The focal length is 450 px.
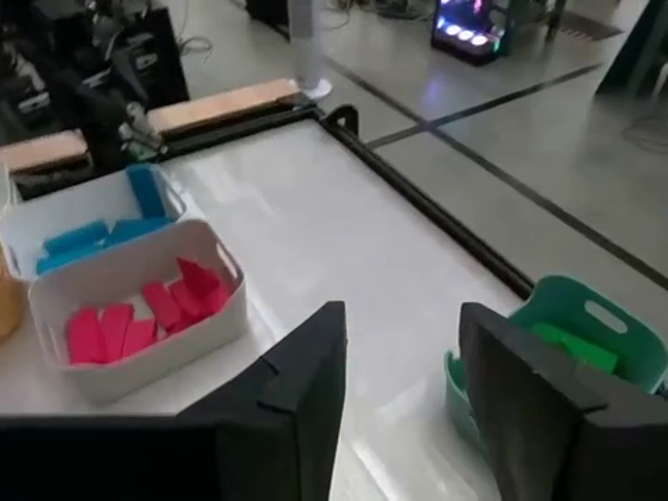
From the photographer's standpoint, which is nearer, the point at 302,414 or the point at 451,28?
the point at 302,414

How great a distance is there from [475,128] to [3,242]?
7.471ft

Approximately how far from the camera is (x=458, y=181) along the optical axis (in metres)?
2.08

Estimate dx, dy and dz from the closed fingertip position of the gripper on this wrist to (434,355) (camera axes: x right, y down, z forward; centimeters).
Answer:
(9.7, 9.9, 40.1)

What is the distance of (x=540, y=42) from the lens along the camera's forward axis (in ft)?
10.51

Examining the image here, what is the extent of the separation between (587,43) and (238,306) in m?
3.67

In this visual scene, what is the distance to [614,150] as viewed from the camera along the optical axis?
2.24 meters

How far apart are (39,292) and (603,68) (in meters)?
3.43

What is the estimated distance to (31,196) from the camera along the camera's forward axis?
713 millimetres

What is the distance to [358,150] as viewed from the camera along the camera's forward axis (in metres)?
0.79

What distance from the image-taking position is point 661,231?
71.71 inches

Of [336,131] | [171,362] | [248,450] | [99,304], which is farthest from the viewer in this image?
[336,131]

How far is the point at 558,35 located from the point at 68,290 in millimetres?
3790

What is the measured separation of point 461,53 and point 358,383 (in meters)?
3.04

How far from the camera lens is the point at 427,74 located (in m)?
2.86

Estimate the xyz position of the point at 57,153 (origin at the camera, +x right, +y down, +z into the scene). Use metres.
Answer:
(-0.458, -0.161, 0.786)

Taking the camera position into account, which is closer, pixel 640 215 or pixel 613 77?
pixel 640 215

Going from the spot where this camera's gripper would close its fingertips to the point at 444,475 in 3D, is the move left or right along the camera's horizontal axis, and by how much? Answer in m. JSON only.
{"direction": "right", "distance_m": 0.086}

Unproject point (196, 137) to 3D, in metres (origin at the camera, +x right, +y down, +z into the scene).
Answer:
(-0.246, -0.205, 0.843)

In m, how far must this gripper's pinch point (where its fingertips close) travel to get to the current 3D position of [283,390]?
0.05

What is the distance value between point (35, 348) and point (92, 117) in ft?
0.90

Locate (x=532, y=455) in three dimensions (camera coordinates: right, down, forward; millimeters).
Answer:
(33, 34, 74)

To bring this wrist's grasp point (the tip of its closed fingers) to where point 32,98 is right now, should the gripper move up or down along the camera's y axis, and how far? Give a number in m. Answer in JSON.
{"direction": "up", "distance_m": 0.189}

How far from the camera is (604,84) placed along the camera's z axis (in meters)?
2.66

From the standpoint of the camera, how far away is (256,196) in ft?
2.35

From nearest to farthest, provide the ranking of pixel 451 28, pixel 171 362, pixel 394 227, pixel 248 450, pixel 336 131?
1. pixel 248 450
2. pixel 171 362
3. pixel 394 227
4. pixel 336 131
5. pixel 451 28

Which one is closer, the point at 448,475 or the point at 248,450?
the point at 248,450
